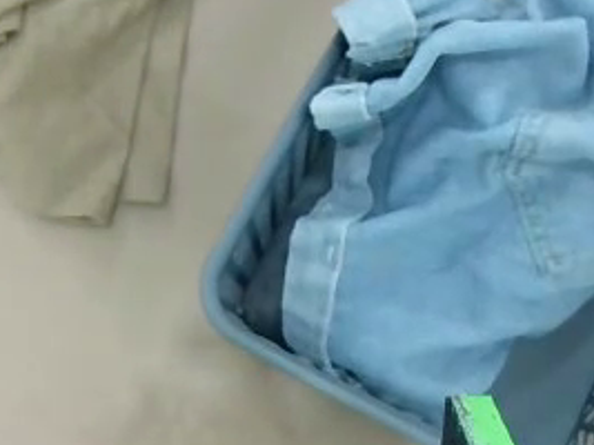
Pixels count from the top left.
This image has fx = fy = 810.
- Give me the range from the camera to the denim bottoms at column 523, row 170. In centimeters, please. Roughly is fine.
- 32 centimeters
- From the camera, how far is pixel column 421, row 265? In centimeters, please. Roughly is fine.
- 35 centimeters
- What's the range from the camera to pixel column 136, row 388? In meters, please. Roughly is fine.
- 0.42 meters
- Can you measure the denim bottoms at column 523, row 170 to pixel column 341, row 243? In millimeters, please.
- 83 millimeters
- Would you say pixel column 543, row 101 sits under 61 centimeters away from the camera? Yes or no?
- Yes
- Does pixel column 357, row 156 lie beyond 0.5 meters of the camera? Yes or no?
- No
